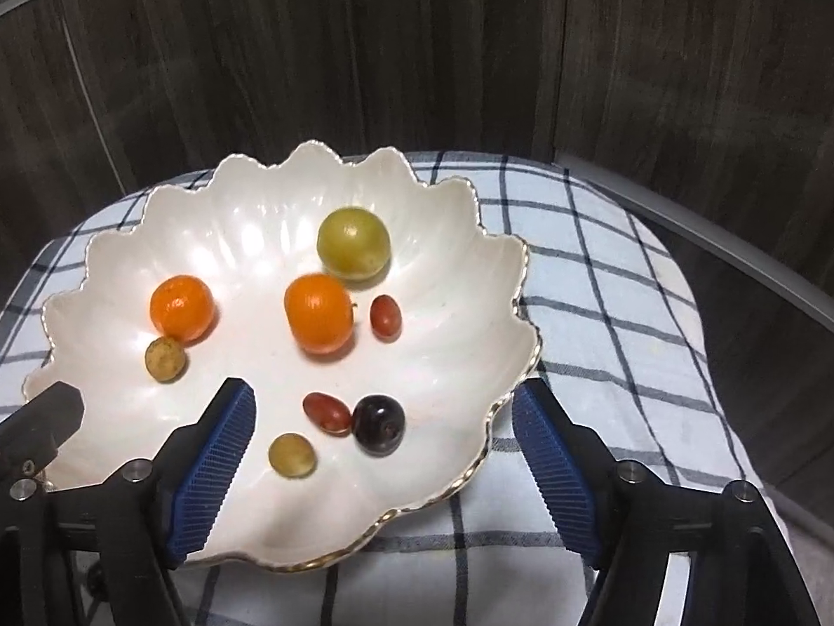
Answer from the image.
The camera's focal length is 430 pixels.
If a loop walks image rows from top to bottom, which of the green fruit at <351, 245> or the small brownish-yellow round fruit at <165, 358> does it hit first? Return JSON.
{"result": "the green fruit"}
Which side of the green fruit at <351, 245>, left or right in the camera view, faces away from the small brownish-yellow round fruit at <165, 358>? Return JSON.
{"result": "right"}
If every pixel's y is replaced by the image height minus y, which side of the green fruit at <351, 245> does the small brownish-yellow round fruit at <165, 358> land on, right or left? Return JSON.
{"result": "left"}
